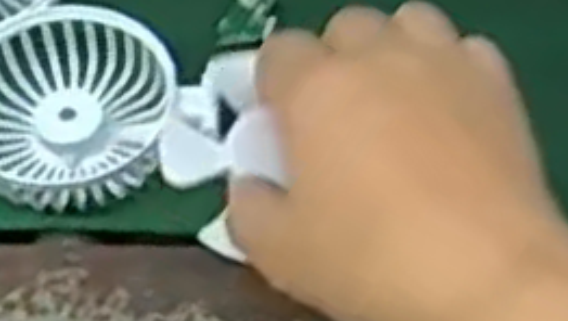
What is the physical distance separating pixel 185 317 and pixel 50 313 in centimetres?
5.3

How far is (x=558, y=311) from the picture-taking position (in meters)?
0.344

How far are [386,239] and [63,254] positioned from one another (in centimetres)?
24.1

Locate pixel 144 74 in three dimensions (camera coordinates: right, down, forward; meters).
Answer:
(-0.059, -0.036, 0.607)

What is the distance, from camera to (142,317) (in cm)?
55.4

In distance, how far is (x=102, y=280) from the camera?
0.565 m

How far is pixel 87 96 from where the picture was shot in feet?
1.982

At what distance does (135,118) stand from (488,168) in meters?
0.254

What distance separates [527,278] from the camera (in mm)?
349

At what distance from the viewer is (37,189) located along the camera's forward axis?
58.7 cm

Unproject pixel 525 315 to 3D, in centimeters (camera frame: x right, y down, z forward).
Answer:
(6.0, 3.9, 34.7)

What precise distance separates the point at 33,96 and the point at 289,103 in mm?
230

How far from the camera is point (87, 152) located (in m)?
0.592

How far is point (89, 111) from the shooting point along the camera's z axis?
601 mm

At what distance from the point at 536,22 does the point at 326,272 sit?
294 millimetres

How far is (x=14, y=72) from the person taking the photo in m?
0.614

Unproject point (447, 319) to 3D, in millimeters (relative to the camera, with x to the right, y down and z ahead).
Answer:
(42, 41, 356)
